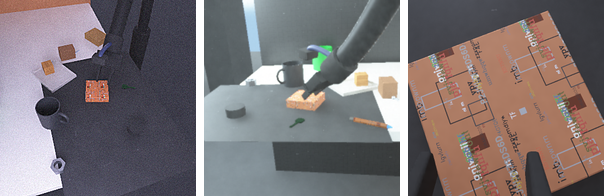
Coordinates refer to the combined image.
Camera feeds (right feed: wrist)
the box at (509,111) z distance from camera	11.6 centimetres
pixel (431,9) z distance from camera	15.7 centimetres
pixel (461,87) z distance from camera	11.9 centimetres
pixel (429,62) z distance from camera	12.2 centimetres
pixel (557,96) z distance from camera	11.7 centimetres
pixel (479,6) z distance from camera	15.7 centimetres
